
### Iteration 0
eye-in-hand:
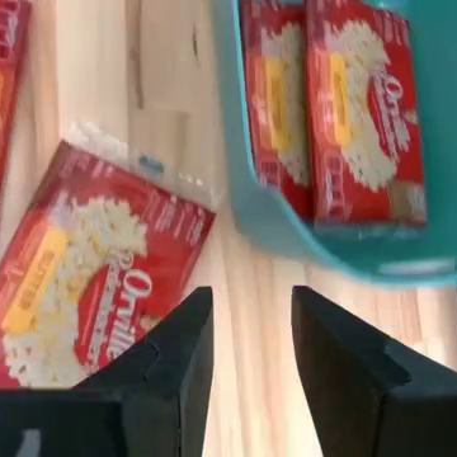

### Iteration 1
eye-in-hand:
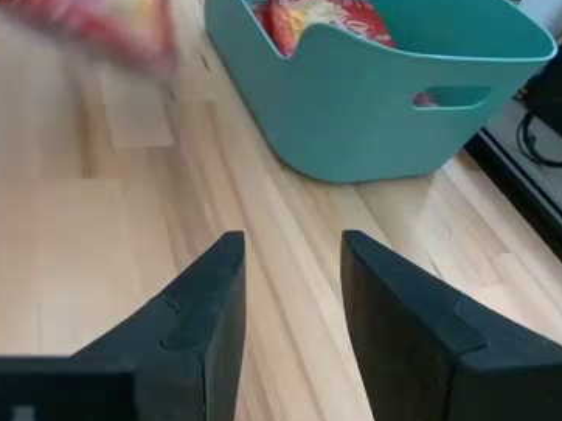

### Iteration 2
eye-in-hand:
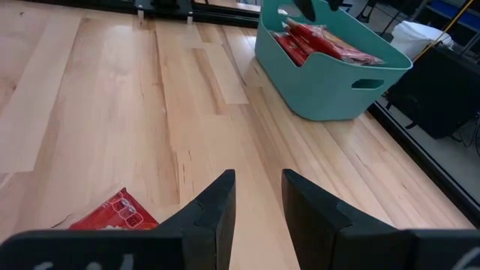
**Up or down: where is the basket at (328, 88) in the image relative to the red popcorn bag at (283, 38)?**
down

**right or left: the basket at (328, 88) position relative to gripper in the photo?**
right

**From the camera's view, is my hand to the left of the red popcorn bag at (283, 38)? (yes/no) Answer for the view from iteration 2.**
yes

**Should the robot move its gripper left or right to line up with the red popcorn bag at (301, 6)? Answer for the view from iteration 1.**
right

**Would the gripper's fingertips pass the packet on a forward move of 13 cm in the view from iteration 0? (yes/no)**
no

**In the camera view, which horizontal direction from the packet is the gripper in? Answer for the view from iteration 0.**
left

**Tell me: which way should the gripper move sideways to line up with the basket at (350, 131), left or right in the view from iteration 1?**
right

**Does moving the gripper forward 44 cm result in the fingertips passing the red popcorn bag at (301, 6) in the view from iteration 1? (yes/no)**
yes

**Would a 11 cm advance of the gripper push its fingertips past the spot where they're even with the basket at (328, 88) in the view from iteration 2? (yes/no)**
no

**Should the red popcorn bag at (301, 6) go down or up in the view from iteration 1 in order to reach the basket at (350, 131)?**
down

